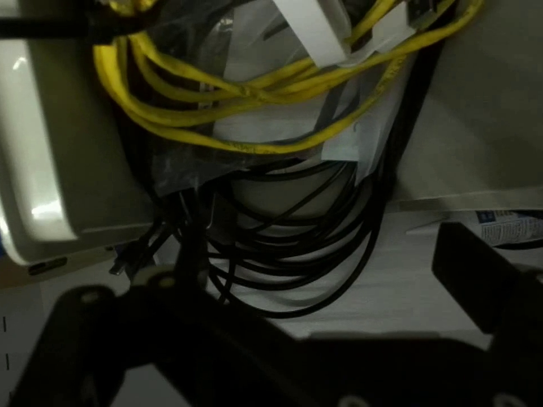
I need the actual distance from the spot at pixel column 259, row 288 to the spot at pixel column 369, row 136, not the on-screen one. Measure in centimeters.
17.2 cm

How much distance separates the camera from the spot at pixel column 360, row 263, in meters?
0.388 m

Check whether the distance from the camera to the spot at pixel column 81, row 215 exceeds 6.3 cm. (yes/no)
yes

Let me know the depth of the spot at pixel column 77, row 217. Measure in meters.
0.142 m

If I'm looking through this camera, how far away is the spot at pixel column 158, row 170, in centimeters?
23.6 cm

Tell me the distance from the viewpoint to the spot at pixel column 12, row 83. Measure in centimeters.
12.3 cm

